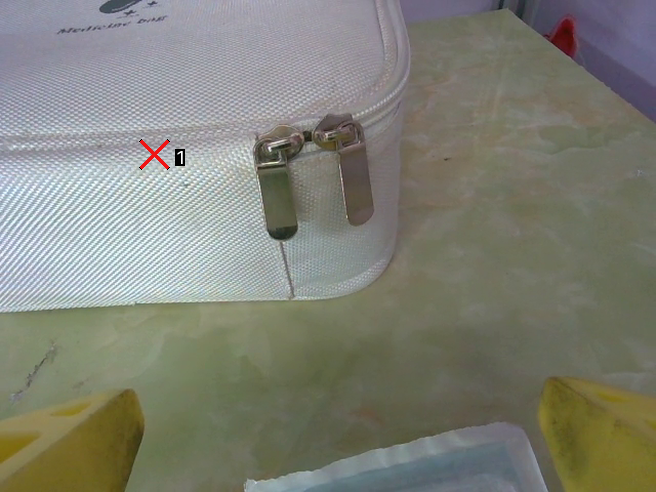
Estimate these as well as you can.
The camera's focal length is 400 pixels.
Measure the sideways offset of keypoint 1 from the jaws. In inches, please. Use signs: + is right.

-2.2

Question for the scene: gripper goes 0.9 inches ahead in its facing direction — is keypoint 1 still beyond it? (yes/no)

Yes.

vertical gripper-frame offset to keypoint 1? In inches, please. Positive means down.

-1.8

